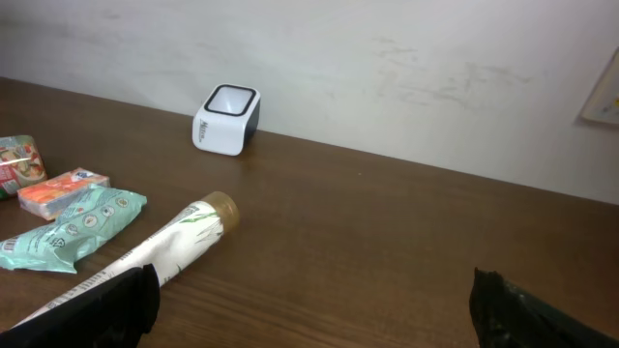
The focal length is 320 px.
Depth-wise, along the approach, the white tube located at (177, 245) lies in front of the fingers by 16.0 cm.
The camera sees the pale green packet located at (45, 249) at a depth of 23.7 cm.
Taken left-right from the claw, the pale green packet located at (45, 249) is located 20.0 cm to the left.
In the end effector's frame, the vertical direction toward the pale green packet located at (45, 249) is down.
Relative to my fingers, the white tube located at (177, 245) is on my left.
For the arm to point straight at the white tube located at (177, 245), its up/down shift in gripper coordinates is 10.7 cm down.
